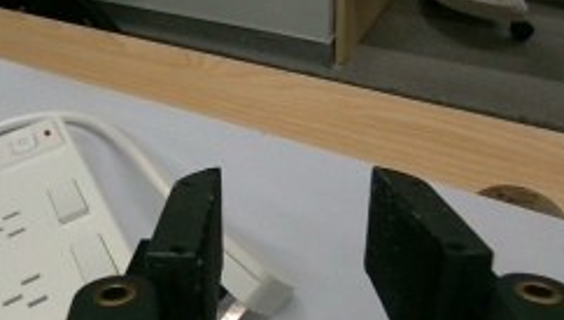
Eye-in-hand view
[request] Estimate how far the spot at pixel x=334, y=47 lies from the spot at pixel x=418, y=94 in the physical scene.
[reply] 28.0 centimetres
[request] Compare the depth of the spot at pixel x=418, y=94 and the spot at pixel x=264, y=162. Which is farther?
[reply] the spot at pixel x=418, y=94
[request] Can you tell if the spot at pixel x=464, y=157 is closer to the camera than the spot at pixel x=471, y=300?
[reply] no
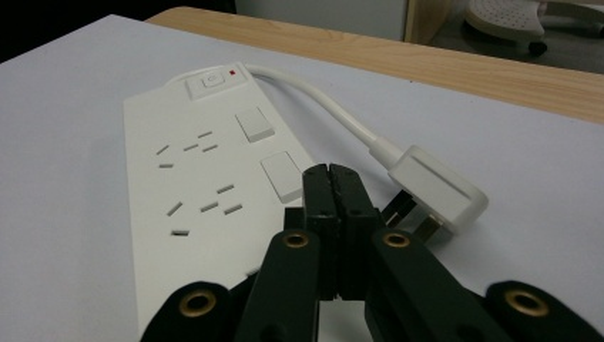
[request] Estimate how far the spot at pixel x=262, y=321 lies from the spot at pixel x=513, y=46 in the physical scene.
[reply] 173.6 centimetres
[request] Compare the depth of the spot at pixel x=215, y=214 and the spot at pixel x=457, y=100. Which is farther?
[reply] the spot at pixel x=457, y=100
[request] Can you tell if the spot at pixel x=457, y=110 is closer to the camera than the spot at pixel x=137, y=163?
[reply] no
